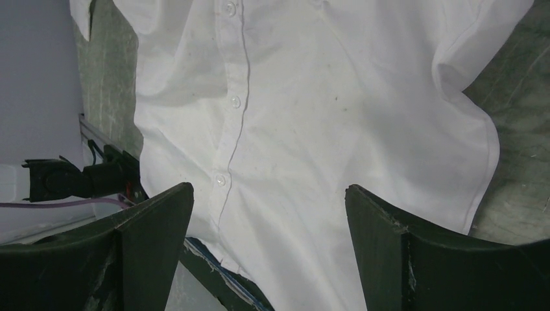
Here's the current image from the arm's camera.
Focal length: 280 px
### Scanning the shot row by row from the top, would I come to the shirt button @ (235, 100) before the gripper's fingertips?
Yep

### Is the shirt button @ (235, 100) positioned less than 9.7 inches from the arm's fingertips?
Yep

